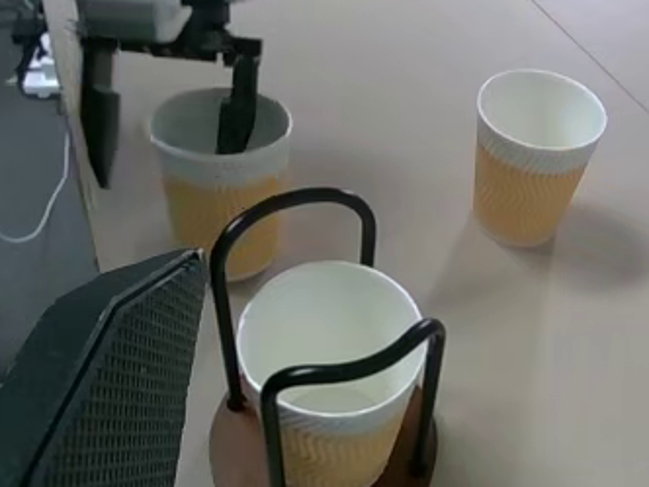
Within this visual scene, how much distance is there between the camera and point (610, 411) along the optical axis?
0.396 metres

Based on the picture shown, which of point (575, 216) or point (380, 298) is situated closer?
point (380, 298)

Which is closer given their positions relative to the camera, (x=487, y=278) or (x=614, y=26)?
(x=487, y=278)

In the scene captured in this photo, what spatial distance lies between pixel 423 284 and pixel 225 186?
131 mm

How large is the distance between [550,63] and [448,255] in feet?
0.765

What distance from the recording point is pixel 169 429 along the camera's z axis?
0.091 m

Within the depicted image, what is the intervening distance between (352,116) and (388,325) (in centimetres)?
25.9

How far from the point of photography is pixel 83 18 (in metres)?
0.347

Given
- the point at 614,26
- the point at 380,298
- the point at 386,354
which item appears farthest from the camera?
the point at 614,26

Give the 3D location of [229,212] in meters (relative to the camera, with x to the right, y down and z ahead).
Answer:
(-0.049, -0.017, 0.407)

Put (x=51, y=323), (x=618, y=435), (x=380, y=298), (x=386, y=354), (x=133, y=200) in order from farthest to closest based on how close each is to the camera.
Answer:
1. (x=133, y=200)
2. (x=618, y=435)
3. (x=380, y=298)
4. (x=386, y=354)
5. (x=51, y=323)

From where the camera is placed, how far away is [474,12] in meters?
0.655

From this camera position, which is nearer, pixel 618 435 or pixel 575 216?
pixel 618 435

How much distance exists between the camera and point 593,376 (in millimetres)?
410

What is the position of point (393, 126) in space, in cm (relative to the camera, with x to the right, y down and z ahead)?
(5.0, -8.4, 54.3)

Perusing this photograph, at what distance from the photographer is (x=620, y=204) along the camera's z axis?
49.8cm

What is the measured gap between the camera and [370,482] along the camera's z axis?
0.354 meters

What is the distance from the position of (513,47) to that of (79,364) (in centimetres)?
59.9

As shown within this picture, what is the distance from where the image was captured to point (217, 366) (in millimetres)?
409

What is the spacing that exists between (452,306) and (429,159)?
0.124 m

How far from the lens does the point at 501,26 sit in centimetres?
64.2

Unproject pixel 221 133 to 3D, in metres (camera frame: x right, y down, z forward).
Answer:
(-0.055, -0.059, 0.417)

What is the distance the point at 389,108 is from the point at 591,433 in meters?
0.272
